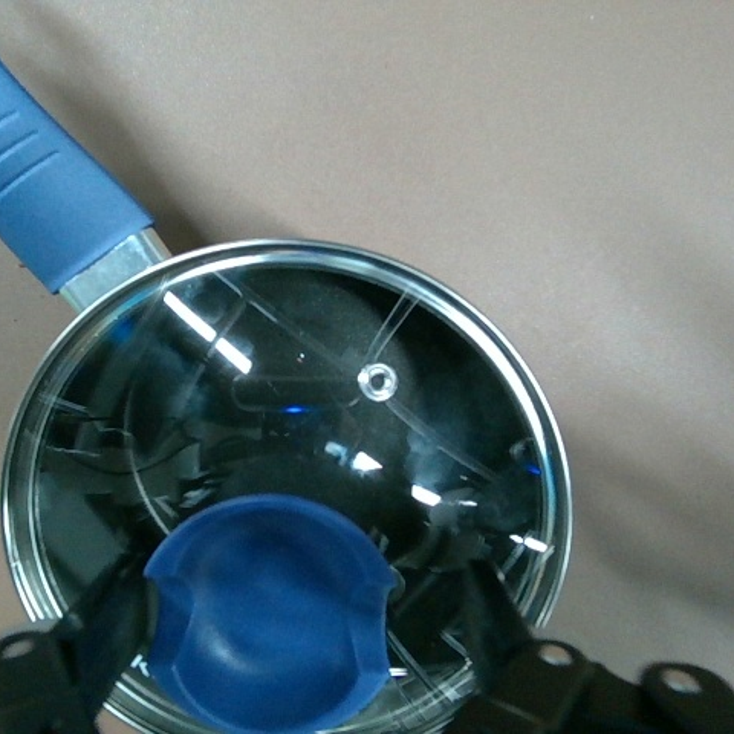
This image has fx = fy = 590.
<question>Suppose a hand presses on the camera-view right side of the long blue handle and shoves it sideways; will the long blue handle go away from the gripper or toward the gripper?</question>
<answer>Away from the gripper</answer>
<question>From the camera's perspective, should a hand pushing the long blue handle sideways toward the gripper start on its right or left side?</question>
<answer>Left</answer>
